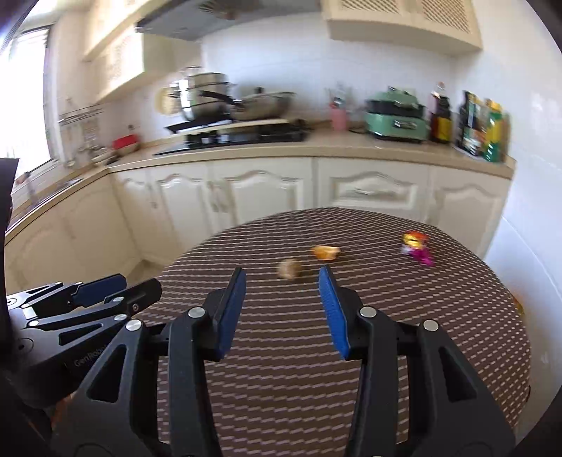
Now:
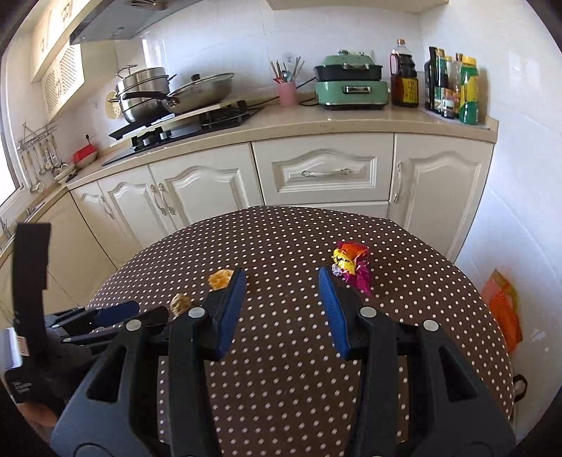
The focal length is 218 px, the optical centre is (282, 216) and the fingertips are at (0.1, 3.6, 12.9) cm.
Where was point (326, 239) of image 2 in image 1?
[382, 240]
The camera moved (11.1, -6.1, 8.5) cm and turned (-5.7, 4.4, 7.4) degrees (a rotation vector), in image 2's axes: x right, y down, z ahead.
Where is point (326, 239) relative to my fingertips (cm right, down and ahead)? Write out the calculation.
In image 1: (382, 240)
Lens distortion: too large to triangulate
Depth by eye ~ 28.5 cm
Right of the camera = (x - centre x) * depth / focal length = (326 - 282) * 28.5 / 218 = 5.8 cm
Down from the camera = (y - centre y) * depth / focal length = (239 - 216) * 28.5 / 218 = 3.0 cm
From the fingertips = (right, down, depth) - fingertips = (5.8, 3.0, 28.5) - (0.1, 3.6, 12.9) = (5.7, -0.6, 15.6) cm
Between the fingers? no
